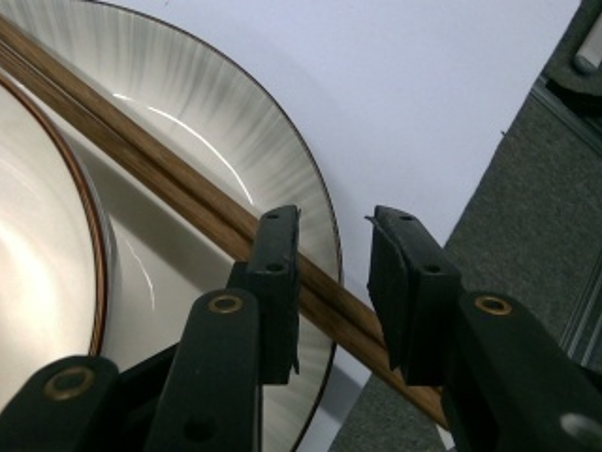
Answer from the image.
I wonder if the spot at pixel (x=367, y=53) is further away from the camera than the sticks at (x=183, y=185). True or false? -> true
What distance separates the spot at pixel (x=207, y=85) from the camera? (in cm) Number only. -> 14.4
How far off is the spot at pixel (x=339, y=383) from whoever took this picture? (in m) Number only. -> 0.156
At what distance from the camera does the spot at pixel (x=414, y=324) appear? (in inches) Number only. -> 3.0
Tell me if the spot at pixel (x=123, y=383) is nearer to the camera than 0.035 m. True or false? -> false
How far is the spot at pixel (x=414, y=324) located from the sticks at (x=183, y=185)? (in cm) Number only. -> 8.6
